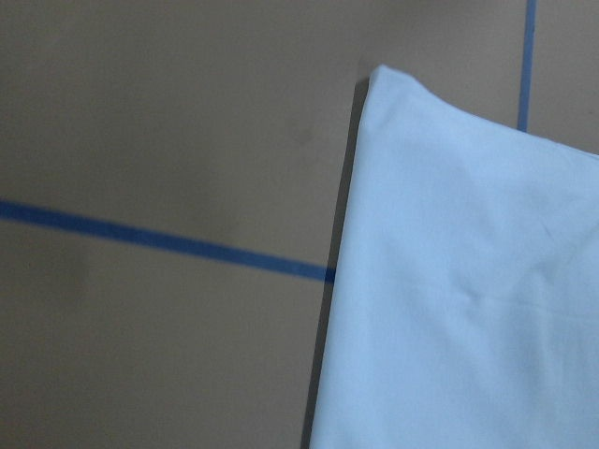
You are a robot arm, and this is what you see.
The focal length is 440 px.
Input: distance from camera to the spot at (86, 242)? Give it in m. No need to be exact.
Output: About 0.23 meters.
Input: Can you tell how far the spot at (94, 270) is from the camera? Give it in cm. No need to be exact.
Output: I'd say 23 centimeters.
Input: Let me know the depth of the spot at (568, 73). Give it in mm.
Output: I'd say 365 millimeters.
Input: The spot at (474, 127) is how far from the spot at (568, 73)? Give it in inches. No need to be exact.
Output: About 5 inches, straight-line.
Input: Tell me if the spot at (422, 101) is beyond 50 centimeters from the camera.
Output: No.
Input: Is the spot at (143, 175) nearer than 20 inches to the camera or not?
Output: Yes.
